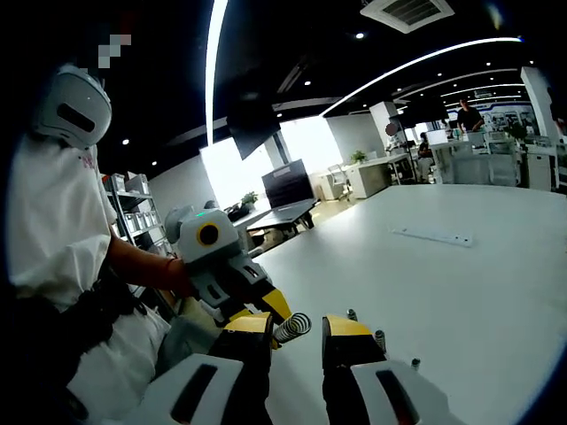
> 0.5 m wide hole, the dark monitor at 288,186 pass or not
a) No
b) Yes
b) Yes
> how far away is the plant at 251,197 from the camera in this shot
a) 0.3 m
b) 1.5 m
c) 0.7 m
d) 3.3 m
d) 3.3 m
